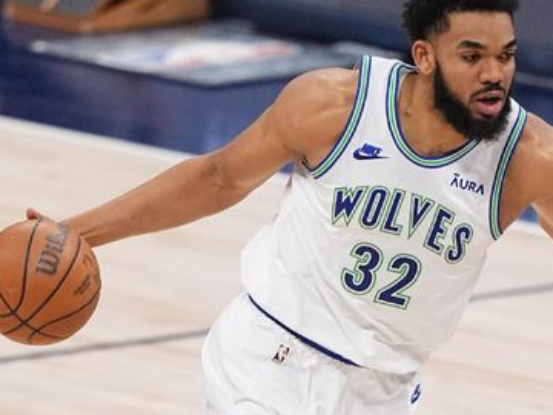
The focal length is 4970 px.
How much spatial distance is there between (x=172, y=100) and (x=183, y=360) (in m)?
7.47

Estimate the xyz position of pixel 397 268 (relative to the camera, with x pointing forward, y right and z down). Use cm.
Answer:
(1090, 26, 13)

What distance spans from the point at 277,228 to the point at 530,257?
893 centimetres

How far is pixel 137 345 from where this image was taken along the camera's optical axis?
56.8 ft

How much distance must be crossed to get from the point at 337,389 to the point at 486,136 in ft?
2.20

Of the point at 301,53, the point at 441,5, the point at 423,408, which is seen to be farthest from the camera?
the point at 301,53

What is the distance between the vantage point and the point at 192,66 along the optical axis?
83.9 ft

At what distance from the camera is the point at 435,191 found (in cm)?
1085

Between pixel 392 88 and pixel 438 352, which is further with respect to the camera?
pixel 438 352

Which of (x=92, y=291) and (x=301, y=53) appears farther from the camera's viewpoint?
(x=301, y=53)

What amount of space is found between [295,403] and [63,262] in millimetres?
730

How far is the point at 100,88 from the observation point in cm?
2472

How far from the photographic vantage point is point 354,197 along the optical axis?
35.7ft

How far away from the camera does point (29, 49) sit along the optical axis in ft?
85.3

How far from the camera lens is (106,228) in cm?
1150

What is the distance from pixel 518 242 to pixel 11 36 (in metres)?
6.57

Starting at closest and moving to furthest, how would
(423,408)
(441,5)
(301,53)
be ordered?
1. (441,5)
2. (423,408)
3. (301,53)

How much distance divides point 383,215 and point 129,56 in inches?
597

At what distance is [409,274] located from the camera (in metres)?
10.9

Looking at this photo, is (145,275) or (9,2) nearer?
(145,275)

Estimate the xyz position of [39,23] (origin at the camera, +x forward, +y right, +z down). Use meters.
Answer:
(27.23, -1.30, -1.00)

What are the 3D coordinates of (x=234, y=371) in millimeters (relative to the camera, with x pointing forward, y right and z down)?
(11062, -94, 364)

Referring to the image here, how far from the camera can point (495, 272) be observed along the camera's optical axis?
19676 mm
